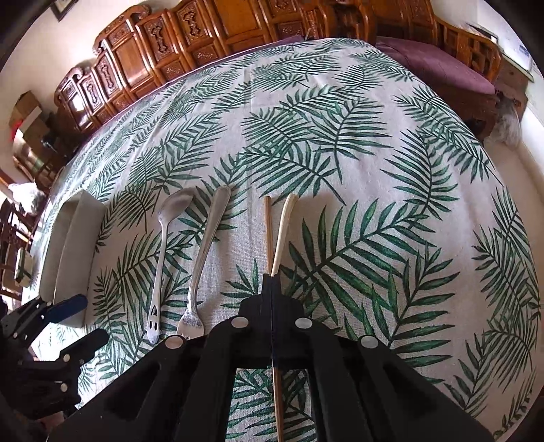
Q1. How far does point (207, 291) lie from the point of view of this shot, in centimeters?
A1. Roughly 16cm.

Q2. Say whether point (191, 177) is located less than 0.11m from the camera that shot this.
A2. Nope.

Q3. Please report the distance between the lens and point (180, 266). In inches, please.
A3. It's 7in away.

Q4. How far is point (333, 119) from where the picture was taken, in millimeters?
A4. The camera is 210mm from point (333, 119).

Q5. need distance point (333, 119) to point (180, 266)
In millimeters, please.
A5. It's about 225mm.

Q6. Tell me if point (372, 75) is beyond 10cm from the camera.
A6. Yep.

